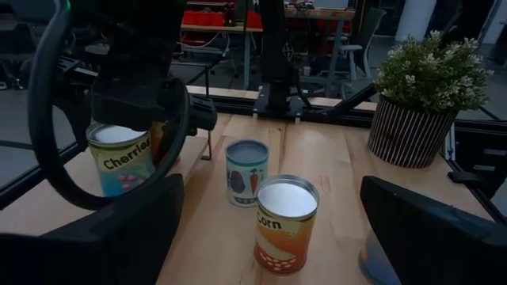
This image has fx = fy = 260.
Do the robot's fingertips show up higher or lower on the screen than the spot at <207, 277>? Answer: In the camera image, the robot's fingertips appear higher than the spot at <207, 277>.
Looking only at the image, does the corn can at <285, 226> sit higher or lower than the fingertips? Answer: The corn can at <285, 226> is lower in the image.
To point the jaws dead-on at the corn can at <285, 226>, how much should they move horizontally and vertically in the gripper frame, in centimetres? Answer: To line the gripper up with the corn can at <285, 226> in its own frame, it should move 2.1 centimeters to the right and 11.4 centimeters down.
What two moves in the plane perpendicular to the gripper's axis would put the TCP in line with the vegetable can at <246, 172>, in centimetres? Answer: You'd move 2.3 centimeters to the left and 10.4 centimeters down.
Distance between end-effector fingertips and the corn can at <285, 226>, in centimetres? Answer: I estimate 16.9 centimeters.
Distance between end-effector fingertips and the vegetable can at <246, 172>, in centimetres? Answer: I estimate 25.4 centimeters.
